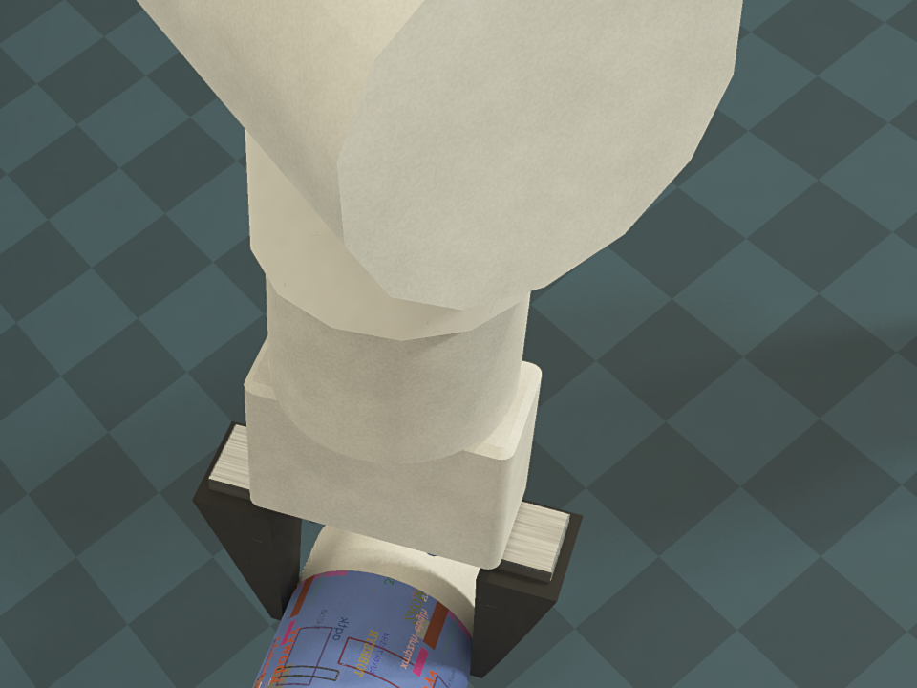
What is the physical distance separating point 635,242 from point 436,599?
0.432m

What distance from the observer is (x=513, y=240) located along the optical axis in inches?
13.54

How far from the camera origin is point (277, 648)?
508 mm

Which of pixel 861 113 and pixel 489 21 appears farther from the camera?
pixel 861 113

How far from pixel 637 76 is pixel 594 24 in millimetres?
20

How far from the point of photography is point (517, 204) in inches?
13.29

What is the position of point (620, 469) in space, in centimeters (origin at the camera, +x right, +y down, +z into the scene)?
(7.8, 6.1, 83.7)

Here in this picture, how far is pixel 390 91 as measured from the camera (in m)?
0.298

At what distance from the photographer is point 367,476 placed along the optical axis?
451 millimetres

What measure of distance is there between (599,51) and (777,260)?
0.582 metres

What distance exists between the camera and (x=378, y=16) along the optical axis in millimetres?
294

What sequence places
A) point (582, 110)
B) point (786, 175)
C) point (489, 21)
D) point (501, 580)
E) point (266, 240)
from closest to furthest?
point (489, 21), point (582, 110), point (266, 240), point (501, 580), point (786, 175)

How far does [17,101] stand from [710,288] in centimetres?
46.5

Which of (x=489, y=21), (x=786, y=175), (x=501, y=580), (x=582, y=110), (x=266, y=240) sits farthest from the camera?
(x=786, y=175)

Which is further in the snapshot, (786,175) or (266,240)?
(786,175)

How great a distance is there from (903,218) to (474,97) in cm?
61.7

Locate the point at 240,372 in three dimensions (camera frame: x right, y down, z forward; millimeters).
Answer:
(-116, 15, 921)

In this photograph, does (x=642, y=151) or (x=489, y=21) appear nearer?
(x=489, y=21)

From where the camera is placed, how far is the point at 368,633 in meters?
0.499

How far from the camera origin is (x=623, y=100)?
0.335 meters

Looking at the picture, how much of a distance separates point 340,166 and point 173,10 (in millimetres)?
69

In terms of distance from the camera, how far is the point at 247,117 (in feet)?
1.101

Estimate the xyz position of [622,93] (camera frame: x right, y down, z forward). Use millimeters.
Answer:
(32, -48, 333)
